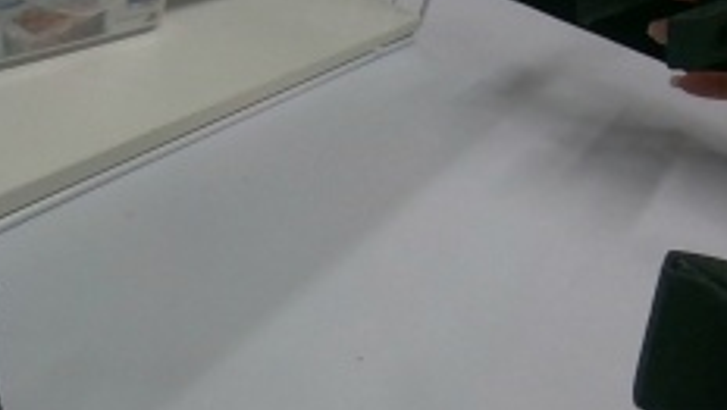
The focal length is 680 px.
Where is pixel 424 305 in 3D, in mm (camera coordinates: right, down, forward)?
(21, 36, 244)

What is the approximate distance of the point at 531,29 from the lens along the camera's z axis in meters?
0.539

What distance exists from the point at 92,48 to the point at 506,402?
0.735 feet

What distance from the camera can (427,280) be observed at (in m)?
0.257

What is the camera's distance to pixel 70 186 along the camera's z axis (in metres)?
0.230

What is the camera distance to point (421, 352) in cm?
22.4

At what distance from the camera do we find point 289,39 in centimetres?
36.2

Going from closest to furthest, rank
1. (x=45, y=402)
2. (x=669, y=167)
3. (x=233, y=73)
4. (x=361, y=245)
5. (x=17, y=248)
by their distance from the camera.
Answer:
(x=45, y=402) < (x=17, y=248) < (x=361, y=245) < (x=233, y=73) < (x=669, y=167)

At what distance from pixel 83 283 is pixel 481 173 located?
20.0 cm

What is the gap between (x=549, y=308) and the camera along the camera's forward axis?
266 mm

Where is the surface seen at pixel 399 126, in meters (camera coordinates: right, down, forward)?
(0.017, -0.039, 0.352)

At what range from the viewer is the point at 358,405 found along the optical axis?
197mm

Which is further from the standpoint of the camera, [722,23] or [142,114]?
[722,23]

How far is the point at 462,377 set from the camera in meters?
0.221

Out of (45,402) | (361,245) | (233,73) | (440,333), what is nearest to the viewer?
(45,402)

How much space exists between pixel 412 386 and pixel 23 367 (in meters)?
0.114

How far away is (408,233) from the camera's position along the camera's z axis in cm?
27.7

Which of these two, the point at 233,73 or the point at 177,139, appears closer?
the point at 177,139

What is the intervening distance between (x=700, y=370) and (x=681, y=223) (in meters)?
0.289

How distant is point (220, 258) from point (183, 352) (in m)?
0.046

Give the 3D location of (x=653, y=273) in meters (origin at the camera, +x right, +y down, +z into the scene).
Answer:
(0.120, 0.030, 0.309)

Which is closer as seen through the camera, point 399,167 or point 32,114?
point 32,114

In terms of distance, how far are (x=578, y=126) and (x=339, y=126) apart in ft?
0.512
